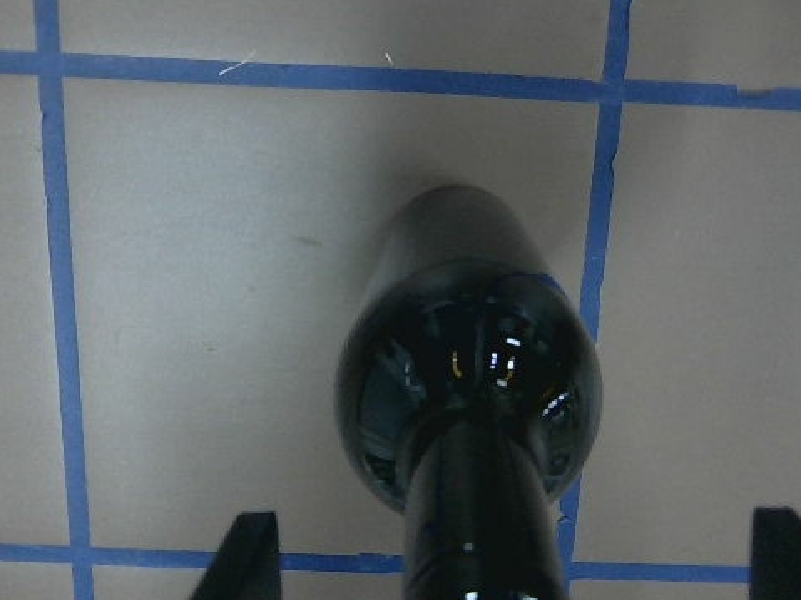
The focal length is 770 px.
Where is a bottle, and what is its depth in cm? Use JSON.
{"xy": [469, 376], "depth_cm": 17.5}
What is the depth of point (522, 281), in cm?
19.8
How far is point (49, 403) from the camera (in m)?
0.367
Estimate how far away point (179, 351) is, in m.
0.362
